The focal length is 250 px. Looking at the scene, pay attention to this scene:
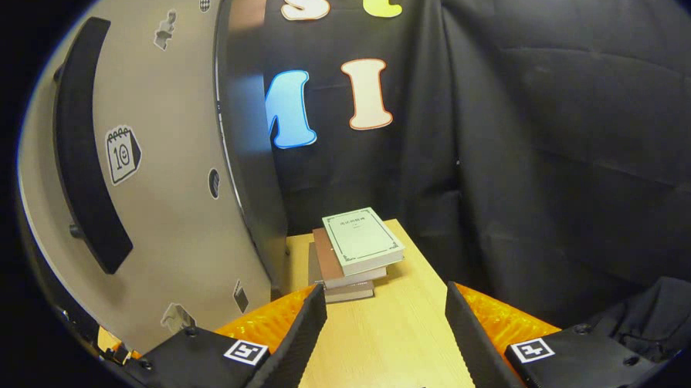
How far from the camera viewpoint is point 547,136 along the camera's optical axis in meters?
0.519

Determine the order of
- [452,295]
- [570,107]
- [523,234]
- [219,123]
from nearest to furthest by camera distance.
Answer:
[452,295] < [219,123] < [570,107] < [523,234]

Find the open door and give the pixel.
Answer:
(159, 196)

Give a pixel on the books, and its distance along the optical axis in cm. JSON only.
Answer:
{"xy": [354, 251], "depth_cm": 60.2}

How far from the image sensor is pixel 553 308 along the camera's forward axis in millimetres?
568

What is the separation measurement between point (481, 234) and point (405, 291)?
40.3cm

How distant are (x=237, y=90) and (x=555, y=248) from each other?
957 millimetres

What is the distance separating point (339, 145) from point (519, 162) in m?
0.612

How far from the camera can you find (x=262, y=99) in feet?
1.826

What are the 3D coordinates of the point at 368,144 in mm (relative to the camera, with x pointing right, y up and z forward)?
(81, 203, 878)

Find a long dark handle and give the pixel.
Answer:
(82, 150)

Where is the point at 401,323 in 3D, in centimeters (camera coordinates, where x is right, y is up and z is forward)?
(11.8, -35.0, 50.1)

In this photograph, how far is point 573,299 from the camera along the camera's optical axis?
0.502m

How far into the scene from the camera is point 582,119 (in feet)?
1.312

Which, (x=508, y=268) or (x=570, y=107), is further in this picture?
(x=508, y=268)

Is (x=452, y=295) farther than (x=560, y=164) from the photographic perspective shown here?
No

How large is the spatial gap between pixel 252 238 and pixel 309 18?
818 mm

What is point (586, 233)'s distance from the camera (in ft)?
1.506

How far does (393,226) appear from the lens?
0.892 meters

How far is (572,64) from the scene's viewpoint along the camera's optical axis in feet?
1.182
